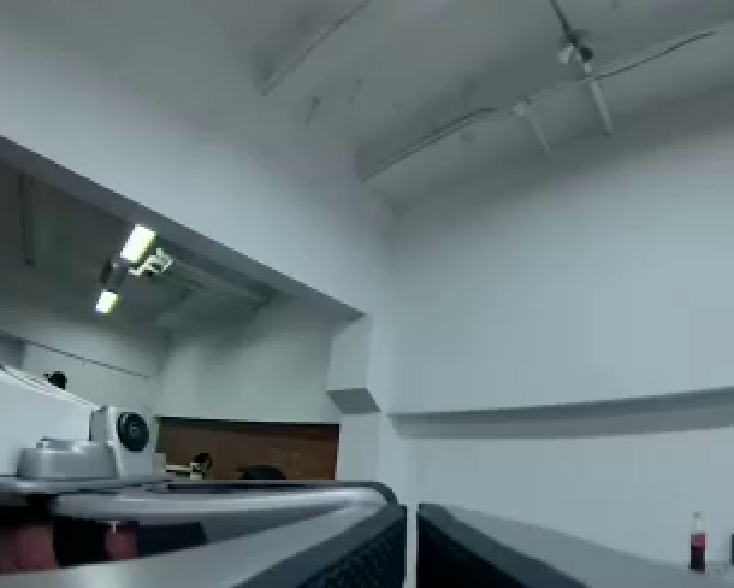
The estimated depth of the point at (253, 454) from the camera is 352.6 cm.
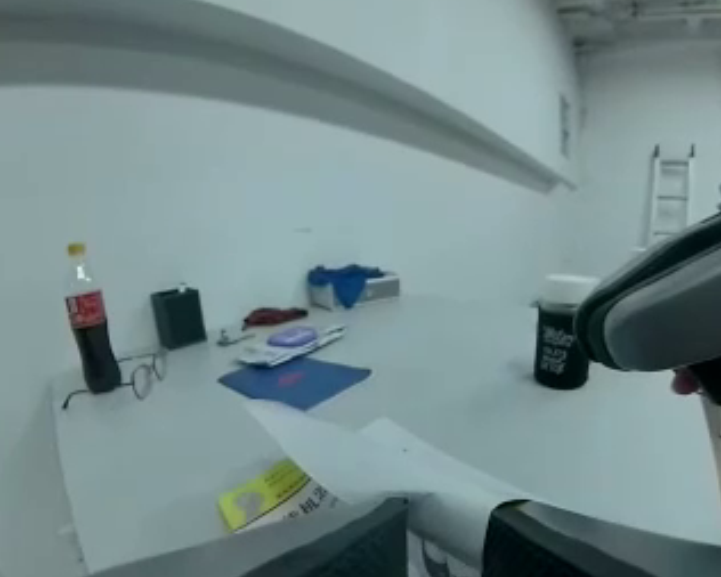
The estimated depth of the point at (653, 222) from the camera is 264.4 cm.
